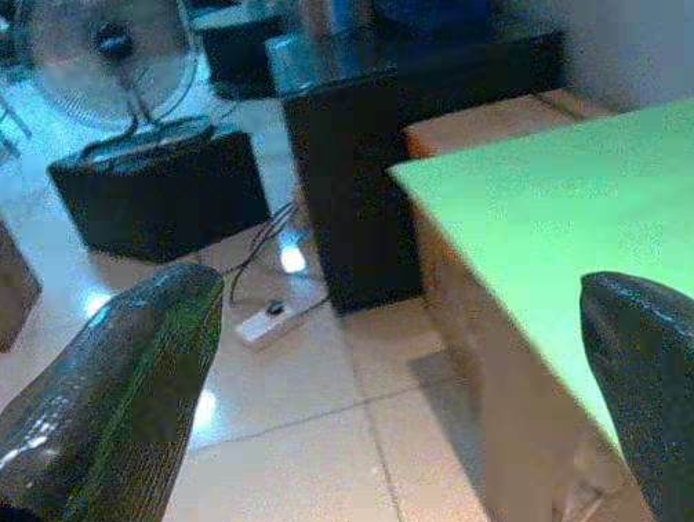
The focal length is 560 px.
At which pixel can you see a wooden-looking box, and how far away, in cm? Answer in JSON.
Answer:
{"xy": [491, 123], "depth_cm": 87.9}

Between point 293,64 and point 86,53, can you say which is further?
point 86,53

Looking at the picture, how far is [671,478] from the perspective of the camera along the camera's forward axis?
7.5cm

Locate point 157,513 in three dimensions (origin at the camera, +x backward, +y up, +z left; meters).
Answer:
(-0.079, -0.035, 0.026)

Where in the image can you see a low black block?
(160, 188)

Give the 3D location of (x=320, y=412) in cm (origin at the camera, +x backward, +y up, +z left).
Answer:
(-96.2, -25.8, 4.5)

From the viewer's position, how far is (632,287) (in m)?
0.085

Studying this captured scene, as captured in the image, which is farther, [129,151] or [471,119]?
[129,151]

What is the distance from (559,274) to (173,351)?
382mm

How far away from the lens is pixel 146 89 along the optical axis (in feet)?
4.338

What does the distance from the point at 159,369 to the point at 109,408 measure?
0.035ft

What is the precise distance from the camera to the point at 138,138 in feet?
4.614

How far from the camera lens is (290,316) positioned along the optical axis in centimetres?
111.5

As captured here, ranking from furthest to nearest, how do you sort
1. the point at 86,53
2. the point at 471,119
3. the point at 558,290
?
the point at 86,53 → the point at 471,119 → the point at 558,290

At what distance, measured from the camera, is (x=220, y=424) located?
0.974m

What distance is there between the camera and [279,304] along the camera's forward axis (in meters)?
1.144

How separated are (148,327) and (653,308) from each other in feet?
0.230

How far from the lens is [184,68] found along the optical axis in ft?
4.349

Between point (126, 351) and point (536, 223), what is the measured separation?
449mm
